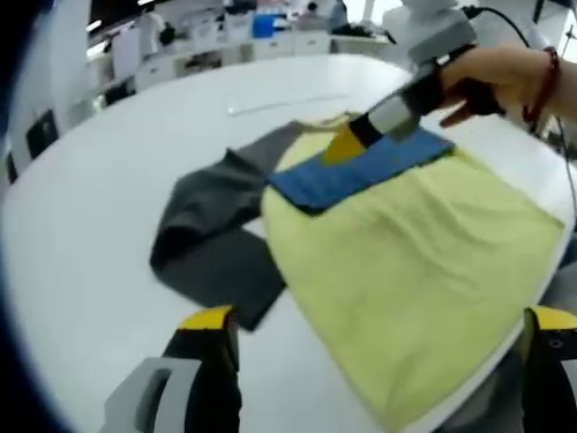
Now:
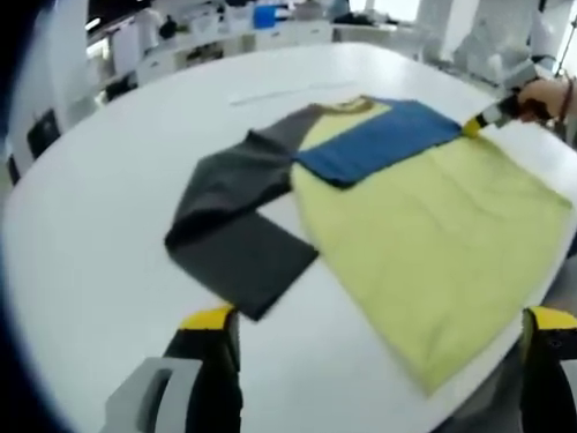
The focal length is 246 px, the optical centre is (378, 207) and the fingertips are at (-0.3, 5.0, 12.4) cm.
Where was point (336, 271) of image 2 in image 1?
[301, 306]
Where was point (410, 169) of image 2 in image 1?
[388, 192]
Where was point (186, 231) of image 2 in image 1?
[167, 248]
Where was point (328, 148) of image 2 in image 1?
[303, 170]
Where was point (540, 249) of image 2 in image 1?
[525, 273]
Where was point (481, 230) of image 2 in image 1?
[460, 257]
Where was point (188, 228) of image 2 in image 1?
[169, 245]
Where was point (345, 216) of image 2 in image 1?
[314, 246]
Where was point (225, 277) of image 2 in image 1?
[206, 296]
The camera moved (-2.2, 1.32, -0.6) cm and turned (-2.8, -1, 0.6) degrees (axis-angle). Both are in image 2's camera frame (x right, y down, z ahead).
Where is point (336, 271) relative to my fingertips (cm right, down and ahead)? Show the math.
Same point in image 1: (301, 306)
Lens distortion: too large to triangulate
Depth by eye ≈ 19.8 cm
Right of the camera ≈ -3.5 cm
Down from the camera ≈ 5.3 cm
Offset = (right, down, depth) - fingertips = (-3.5, 5.3, 19.8) - (-0.3, 5.0, 12.4) = (-3.2, 0.3, 7.4) cm
Between the fingers? no
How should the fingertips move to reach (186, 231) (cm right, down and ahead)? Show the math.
Same point in image 1: (167, 248)
Lens distortion: too large to triangulate
Depth by eye ≈ 18.7 cm
Right of the camera ≈ -19.0 cm
Down from the camera ≈ 2.3 cm
Offset = (right, down, depth) - fingertips = (-19.0, 2.3, 18.7) - (-0.3, 5.0, 12.4) = (-18.7, -2.7, 6.3) cm
Between the fingers? no
